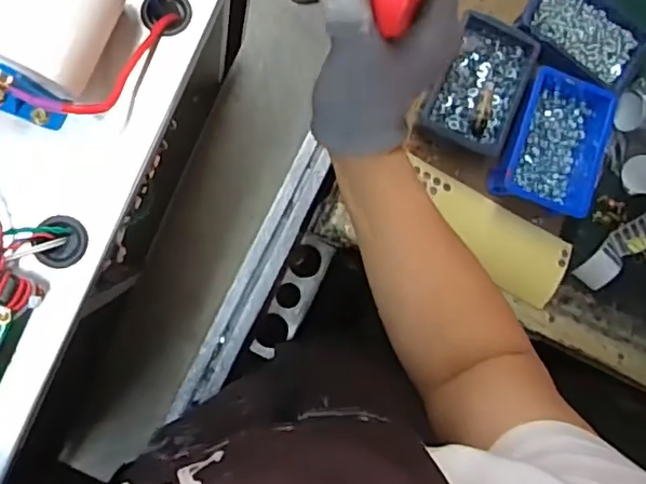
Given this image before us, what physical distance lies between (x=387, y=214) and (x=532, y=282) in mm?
386

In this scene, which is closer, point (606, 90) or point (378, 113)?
point (378, 113)

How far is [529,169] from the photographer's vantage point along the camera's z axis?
0.697 meters

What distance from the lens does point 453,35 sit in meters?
0.314

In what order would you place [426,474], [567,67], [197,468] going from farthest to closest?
[567,67], [197,468], [426,474]

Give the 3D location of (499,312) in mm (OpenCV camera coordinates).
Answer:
(115, 44, 414)

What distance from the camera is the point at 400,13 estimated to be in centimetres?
27.9

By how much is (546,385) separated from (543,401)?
0.051ft

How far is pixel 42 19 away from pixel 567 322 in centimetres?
64.2

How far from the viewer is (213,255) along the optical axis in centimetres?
67.3

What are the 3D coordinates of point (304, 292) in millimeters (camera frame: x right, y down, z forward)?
(-24, 55, 732)

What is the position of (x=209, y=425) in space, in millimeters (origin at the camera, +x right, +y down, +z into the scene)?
(-92, 143, 507)

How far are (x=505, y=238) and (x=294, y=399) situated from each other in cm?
32.6

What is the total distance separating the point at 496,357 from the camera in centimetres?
40.5

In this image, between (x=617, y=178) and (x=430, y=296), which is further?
(x=617, y=178)

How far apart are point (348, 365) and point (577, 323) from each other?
10.52 inches

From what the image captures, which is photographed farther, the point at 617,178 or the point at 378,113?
the point at 617,178

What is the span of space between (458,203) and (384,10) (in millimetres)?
428

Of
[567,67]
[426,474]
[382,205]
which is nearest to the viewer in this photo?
[426,474]

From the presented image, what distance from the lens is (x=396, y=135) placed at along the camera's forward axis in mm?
353

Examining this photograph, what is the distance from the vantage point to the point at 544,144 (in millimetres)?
699

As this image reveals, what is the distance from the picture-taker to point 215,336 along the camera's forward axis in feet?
2.199

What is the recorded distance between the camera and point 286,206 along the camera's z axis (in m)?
0.680
